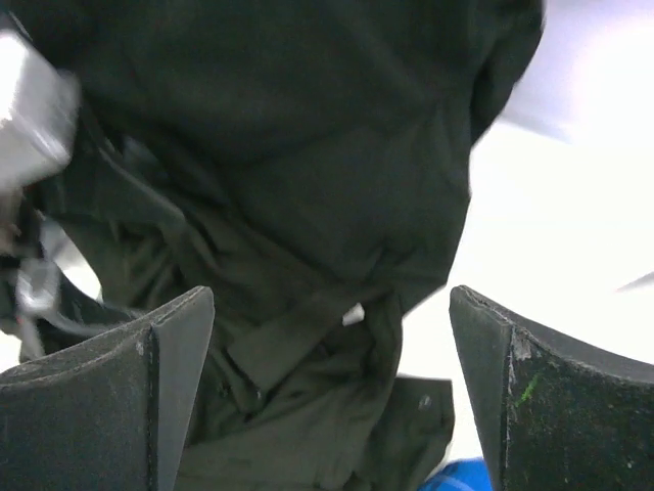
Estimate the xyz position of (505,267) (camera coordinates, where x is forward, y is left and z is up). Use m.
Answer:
(0.491, -0.210, -0.020)

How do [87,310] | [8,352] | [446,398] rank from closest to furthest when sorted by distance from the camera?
[87,310] < [446,398] < [8,352]

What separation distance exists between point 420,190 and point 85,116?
1.144ft

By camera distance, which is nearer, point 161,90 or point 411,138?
point 161,90

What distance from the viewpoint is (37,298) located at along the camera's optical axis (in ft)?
0.514

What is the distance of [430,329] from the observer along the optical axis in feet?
1.536

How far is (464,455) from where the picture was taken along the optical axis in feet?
1.352

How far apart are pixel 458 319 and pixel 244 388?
0.326 meters

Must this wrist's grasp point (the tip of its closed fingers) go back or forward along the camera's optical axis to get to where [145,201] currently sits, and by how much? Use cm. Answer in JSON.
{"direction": "forward", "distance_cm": 12.9}

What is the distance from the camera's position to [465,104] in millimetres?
455

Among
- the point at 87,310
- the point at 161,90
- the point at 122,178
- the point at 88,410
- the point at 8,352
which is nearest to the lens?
the point at 88,410

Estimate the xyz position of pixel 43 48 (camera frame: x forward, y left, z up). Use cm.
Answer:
(27.1, 19.8, 13.8)

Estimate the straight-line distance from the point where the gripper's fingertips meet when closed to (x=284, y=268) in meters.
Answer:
0.262

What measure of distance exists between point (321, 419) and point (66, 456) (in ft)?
1.107

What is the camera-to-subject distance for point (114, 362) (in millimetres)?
83

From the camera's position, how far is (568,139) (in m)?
0.556

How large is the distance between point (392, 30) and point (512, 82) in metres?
0.153

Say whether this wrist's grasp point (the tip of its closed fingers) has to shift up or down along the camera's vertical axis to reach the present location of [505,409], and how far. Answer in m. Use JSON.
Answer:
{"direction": "down", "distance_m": 0.025}

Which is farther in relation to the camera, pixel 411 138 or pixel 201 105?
pixel 411 138

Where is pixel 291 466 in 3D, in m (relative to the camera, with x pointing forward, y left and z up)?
(0.364, 0.038, -0.197)

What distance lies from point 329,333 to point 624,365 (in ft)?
1.220

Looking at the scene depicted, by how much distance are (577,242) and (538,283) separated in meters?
0.078

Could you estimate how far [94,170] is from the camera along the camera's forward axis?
0.246 metres

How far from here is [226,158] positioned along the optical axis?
416 millimetres

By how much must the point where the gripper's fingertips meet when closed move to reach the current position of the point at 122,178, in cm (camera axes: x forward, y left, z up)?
(10.8, 13.6, 6.3)

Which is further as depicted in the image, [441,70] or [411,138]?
[411,138]

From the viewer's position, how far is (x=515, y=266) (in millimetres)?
490
